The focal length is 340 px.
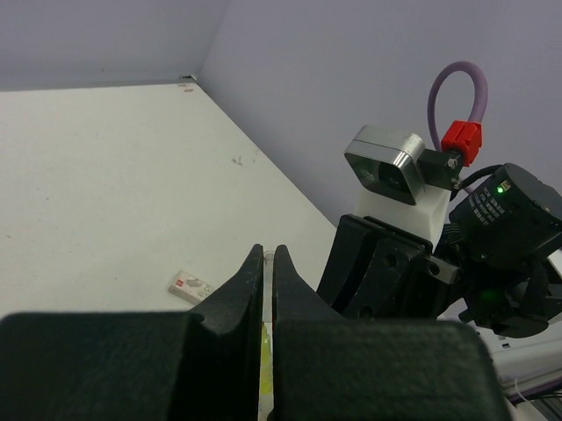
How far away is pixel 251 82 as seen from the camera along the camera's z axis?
82.8 centimetres

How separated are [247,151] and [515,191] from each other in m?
0.63

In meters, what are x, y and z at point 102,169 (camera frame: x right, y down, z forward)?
(-0.291, -0.069, 0.537)

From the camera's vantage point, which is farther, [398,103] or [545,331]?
[398,103]

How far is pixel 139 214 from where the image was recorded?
0.52 m

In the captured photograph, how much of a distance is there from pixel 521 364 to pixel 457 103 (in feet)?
1.42

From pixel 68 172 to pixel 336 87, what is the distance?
20.70 inches

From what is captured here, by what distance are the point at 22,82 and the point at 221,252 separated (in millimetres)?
448

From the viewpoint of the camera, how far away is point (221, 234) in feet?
1.92

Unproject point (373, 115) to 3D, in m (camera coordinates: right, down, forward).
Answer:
(0.179, -0.201, 0.702)

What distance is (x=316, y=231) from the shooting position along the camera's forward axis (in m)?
0.73

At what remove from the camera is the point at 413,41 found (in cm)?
62.2

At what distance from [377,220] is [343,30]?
59.5 cm

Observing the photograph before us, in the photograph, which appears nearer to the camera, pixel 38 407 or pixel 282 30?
pixel 38 407

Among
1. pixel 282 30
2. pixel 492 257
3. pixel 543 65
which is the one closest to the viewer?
pixel 492 257

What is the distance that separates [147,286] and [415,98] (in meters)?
0.57

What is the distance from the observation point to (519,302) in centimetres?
26.2

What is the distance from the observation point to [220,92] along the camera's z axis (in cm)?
88.8

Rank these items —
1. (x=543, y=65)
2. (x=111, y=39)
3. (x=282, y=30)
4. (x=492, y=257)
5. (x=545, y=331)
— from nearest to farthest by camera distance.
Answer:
1. (x=492, y=257)
2. (x=545, y=331)
3. (x=543, y=65)
4. (x=111, y=39)
5. (x=282, y=30)

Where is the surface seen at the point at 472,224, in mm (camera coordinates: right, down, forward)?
(129, 8, 236)

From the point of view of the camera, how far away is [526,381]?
667 millimetres

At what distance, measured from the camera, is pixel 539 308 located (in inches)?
10.23
